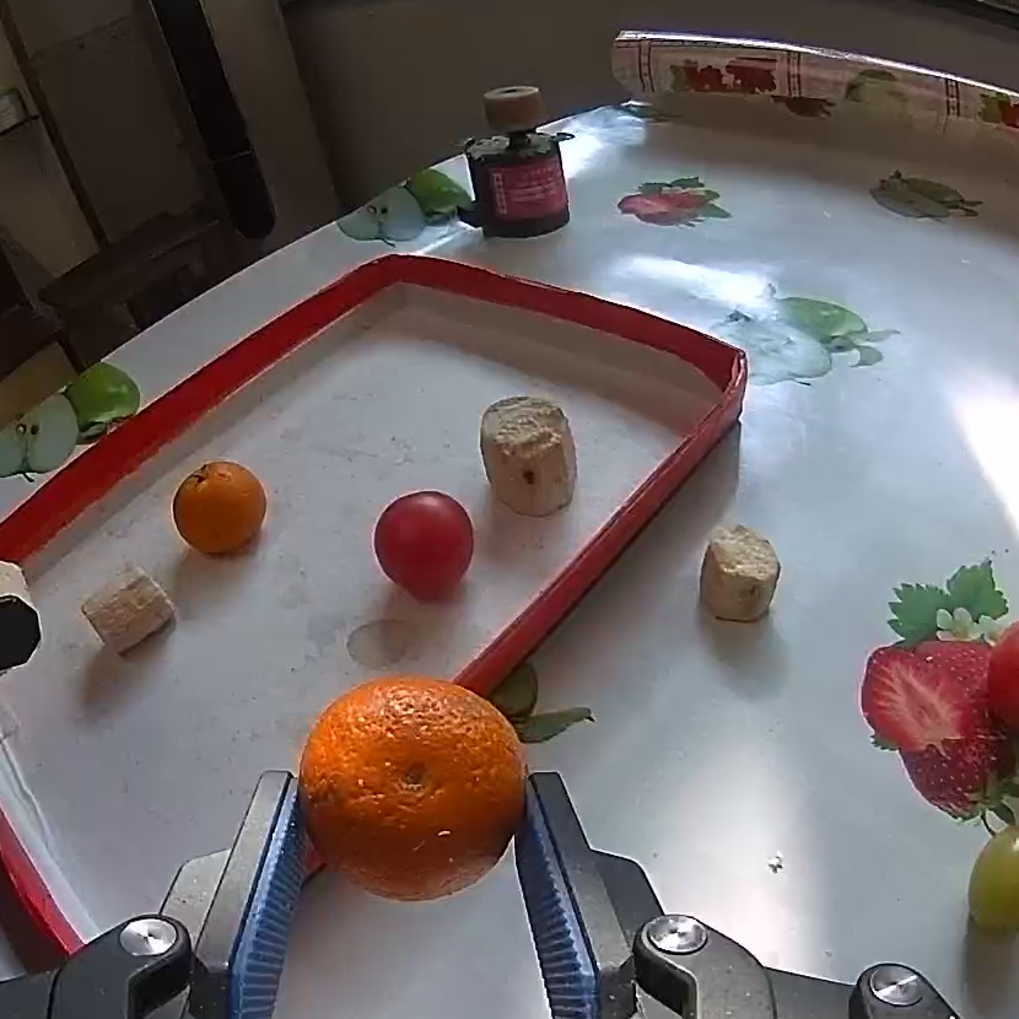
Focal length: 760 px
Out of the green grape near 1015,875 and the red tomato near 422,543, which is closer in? The green grape
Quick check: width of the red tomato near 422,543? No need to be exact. 32 mm
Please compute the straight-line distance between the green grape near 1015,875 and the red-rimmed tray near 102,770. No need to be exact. 267 mm
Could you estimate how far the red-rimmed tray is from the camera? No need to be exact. 231 mm
